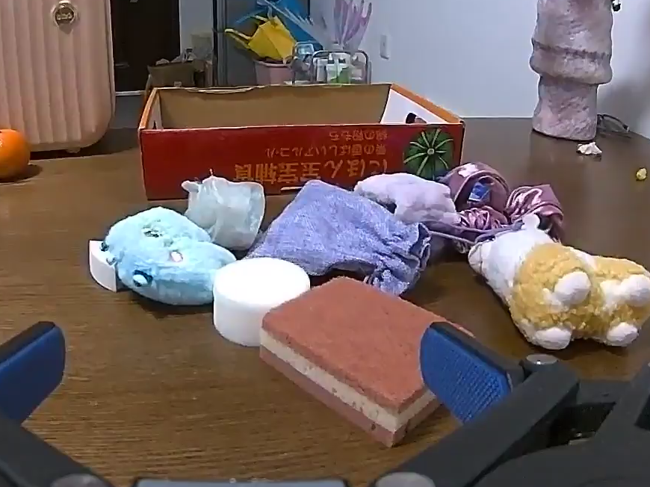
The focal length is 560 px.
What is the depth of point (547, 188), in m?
0.417
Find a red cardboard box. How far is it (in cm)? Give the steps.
Location: (278, 137)
Opposite edges: (140, 145), (463, 128)
Size in pixels = √((463 - 140)² + (145 - 128)²) = 323 px
Actual size ≈ 32.0 cm
Distance = focal length × actual size / size in pixels = 560 × 32.0 / 323 = 55.5 cm
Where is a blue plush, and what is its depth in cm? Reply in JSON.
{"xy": [162, 255], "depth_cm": 34.7}
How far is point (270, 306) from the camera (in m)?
0.309
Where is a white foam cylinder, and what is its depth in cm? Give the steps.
Location: (253, 284)
Opposite edges: (217, 331), (281, 260)
Size in pixels = √((281 - 217)² + (331 - 260)²) = 96 px
Actual size ≈ 6.0 cm
Distance = focal length × actual size / size in pixels = 560 × 6.0 / 96 = 35.0 cm
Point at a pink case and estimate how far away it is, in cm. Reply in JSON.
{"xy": [4, 42], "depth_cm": 60.9}
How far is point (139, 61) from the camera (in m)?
4.861
